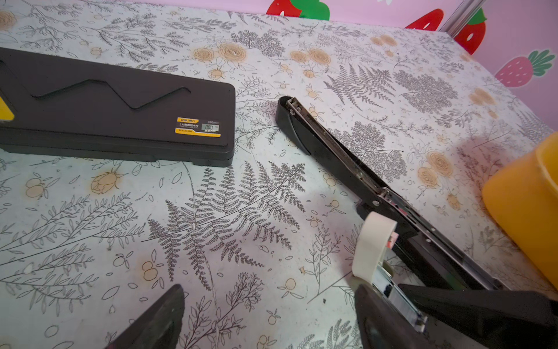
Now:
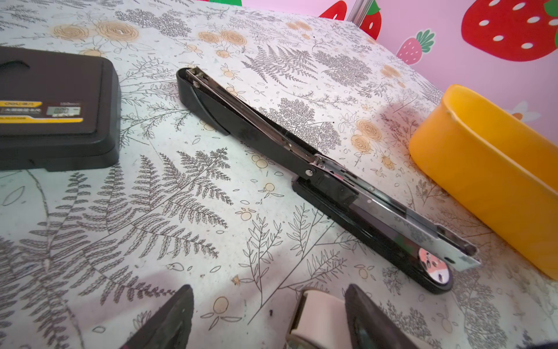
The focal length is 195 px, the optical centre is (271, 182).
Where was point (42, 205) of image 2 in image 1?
[190, 187]
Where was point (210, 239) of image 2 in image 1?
[287, 235]
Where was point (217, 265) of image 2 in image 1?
[290, 255]
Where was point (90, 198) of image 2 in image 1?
[215, 187]
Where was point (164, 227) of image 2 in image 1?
[257, 218]
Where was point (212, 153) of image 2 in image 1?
[293, 166]
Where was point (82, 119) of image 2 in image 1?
[220, 134]
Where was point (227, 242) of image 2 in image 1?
[298, 240]
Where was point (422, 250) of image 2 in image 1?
hidden
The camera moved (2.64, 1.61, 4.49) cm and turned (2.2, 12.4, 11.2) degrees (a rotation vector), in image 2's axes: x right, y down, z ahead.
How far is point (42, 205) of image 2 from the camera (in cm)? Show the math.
In image 1: (190, 187)
Lens distortion: small
Without the rotation = (190, 187) rotated by (-2.2, -12.4, -11.2) degrees = (138, 218)
Disparity in x = 138 - 42 = 96 px
Pixels from centre = 138 - 271 = -133 px
Depth = (focal length * move right - pixels from centre * move ahead) / disparity = (195 * 2.64 - (-133) * 4.49) / 96 = (514.8 - (-597.17)) / 96 = 1111.97 / 96 = 11.6 cm
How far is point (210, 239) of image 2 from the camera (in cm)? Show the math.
In image 1: (287, 235)
Lens distortion: small
Without the rotation = (287, 235) rotated by (-2.2, -12.4, -11.2) degrees = (256, 243)
Disparity in x = 256 - 210 = 46 px
Pixels from centre = 256 - 271 = -15 px
Depth = (focal length * move right - pixels from centre * move ahead) / disparity = (195 * 2.64 - (-15) * 4.49) / 46 = (514.8 - (-67.35)) / 46 = 582.15 / 46 = 12.7 cm
